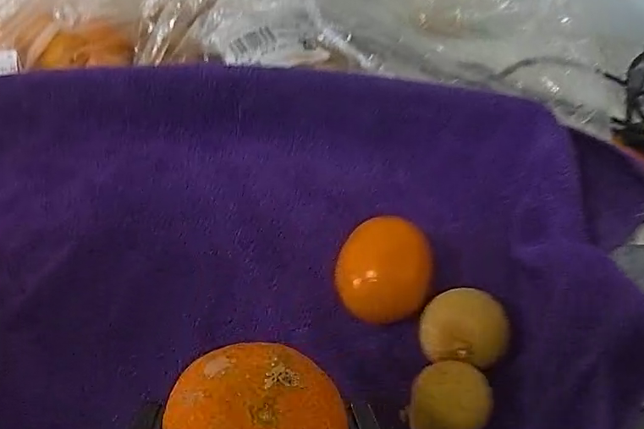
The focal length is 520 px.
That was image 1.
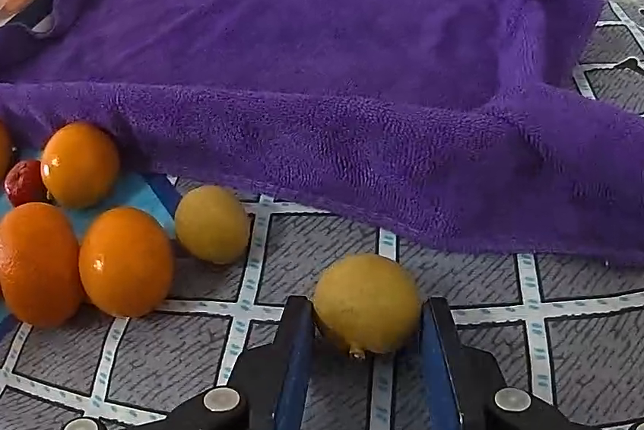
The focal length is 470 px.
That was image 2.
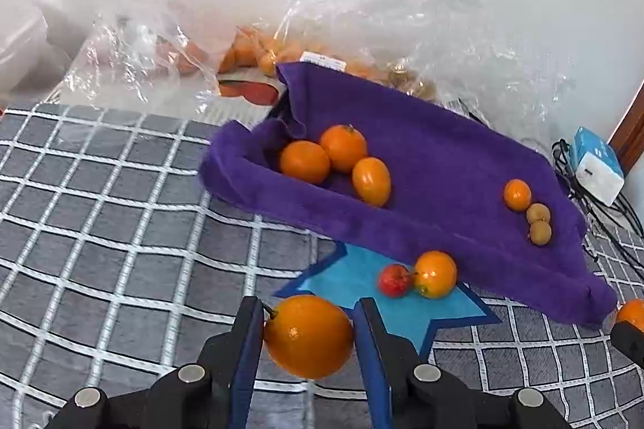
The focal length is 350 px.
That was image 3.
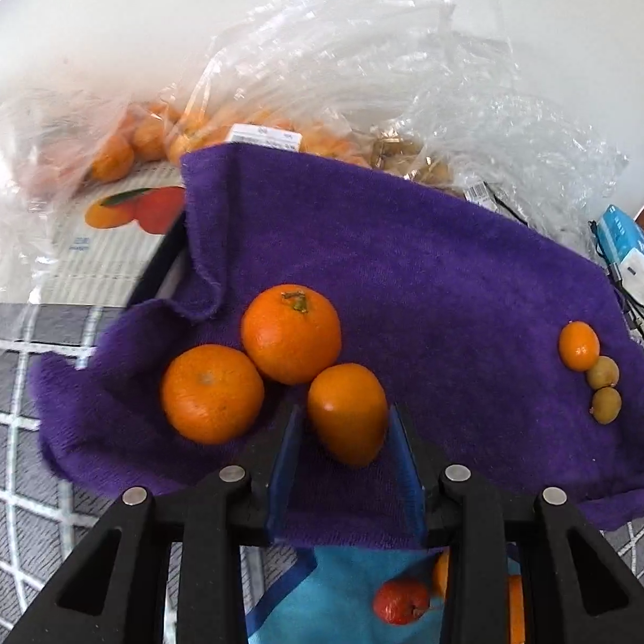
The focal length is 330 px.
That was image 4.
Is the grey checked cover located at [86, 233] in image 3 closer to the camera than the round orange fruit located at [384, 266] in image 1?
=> no
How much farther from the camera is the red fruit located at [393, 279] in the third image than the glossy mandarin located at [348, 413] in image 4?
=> 12.1cm
